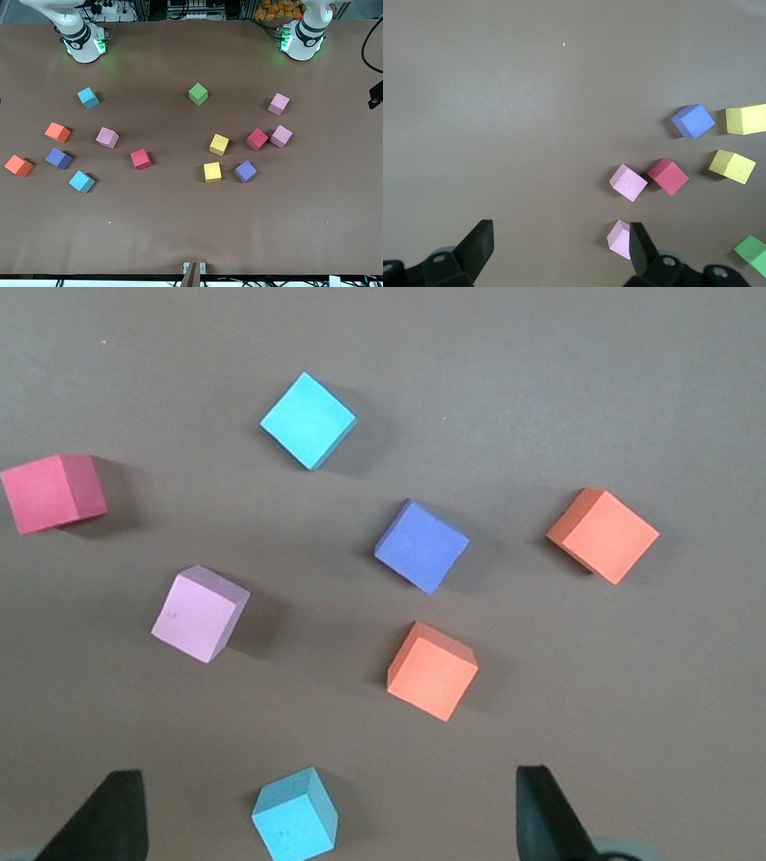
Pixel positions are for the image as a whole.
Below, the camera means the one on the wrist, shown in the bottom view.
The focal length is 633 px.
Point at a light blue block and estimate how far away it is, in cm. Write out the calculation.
Location: (295, 816)
Edges: (277, 780), (315, 857)
Size in pixels = sqrt((315 - 277)^2 + (857 - 780)^2) = 86 px
Actual size: about 8.0 cm
Distance = focal length * actual size / size in pixels = 633 * 8.0 / 86 = 58.9 cm
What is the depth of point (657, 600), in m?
0.606
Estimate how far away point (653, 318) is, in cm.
57.3
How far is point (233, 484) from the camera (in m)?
0.611
